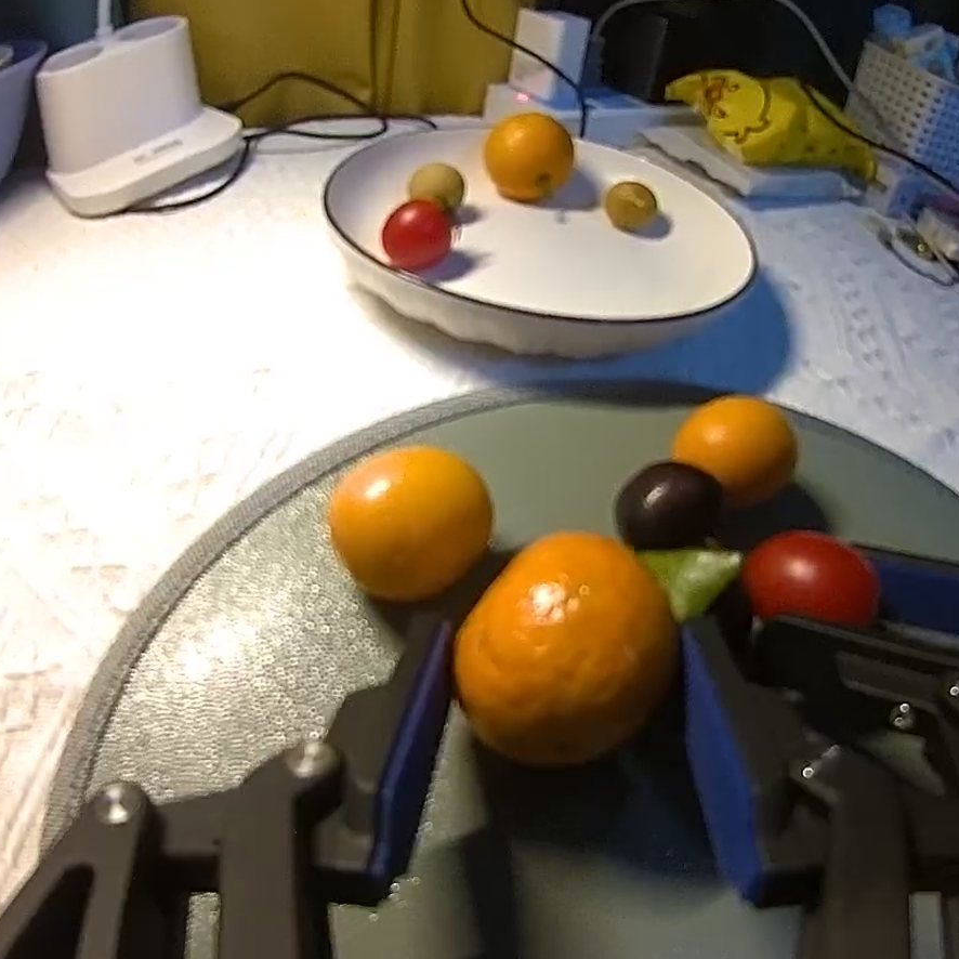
Input: What's the distance to the mandarin from the camera position? In millimeters, please. Digits only.
Output: 104
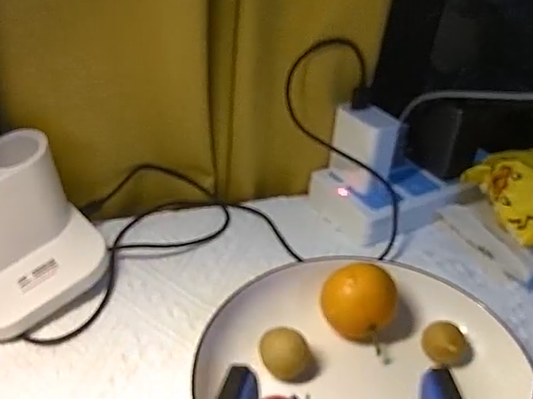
Input: What's the distance to the lit desk lamp from the camera position? In millimeters, please. Digits only.
Output: 251
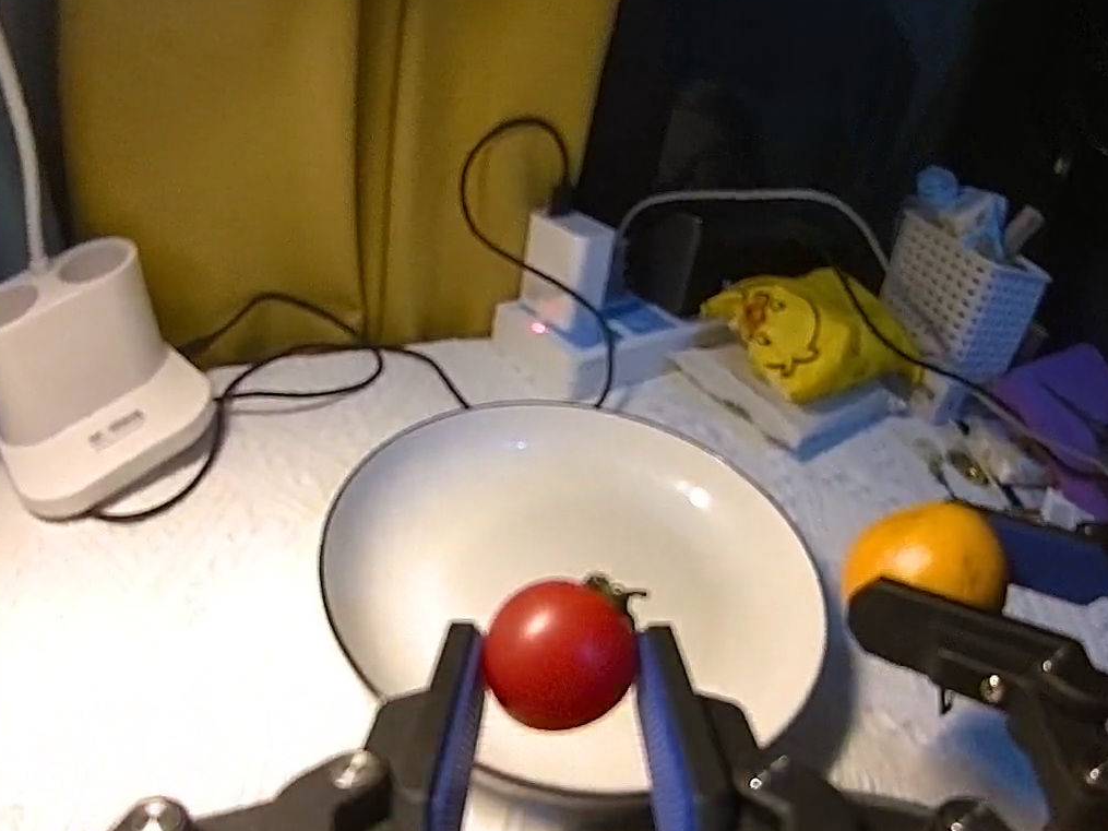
Input: What's the distance to the white plate from the camera position? In millimeters, please. Digits only.
Output: 275
